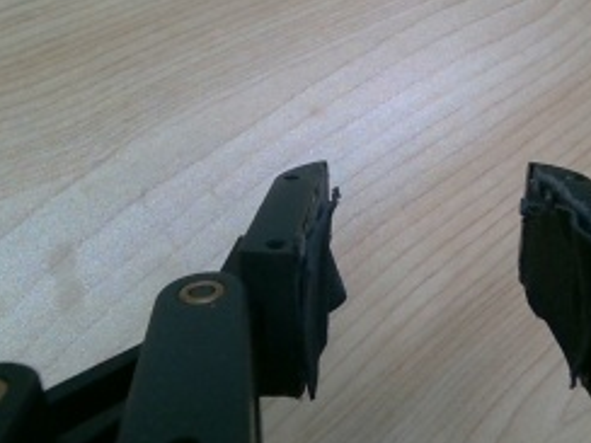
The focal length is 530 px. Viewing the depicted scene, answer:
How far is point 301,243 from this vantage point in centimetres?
8.1

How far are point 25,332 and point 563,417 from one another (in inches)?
5.64

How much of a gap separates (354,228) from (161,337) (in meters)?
0.09

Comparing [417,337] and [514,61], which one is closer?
[417,337]

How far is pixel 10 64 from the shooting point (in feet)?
0.48

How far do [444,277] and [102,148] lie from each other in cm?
10.0

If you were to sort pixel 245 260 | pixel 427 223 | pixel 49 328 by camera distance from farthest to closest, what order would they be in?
pixel 427 223
pixel 49 328
pixel 245 260

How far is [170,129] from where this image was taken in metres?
0.15

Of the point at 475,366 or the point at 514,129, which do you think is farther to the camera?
the point at 514,129

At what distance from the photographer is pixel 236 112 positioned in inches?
6.03

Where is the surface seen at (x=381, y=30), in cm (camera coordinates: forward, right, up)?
(16.8, 2.8, 6.3)

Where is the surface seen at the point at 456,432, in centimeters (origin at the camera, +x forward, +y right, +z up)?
(14.0, 4.4, -5.7)

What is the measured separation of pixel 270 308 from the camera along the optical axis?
7.9 cm

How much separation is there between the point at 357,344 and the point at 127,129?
8.4 cm

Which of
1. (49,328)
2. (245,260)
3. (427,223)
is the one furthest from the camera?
(427,223)

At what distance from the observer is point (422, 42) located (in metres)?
0.17

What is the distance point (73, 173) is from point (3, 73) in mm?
32

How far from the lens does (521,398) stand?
14.5cm

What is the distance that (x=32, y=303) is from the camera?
134 millimetres

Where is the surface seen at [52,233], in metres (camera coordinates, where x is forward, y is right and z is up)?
(0.138, -0.058, -0.003)

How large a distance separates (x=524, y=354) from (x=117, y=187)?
0.402 ft

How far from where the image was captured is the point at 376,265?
148 mm

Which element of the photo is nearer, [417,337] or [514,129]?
[417,337]
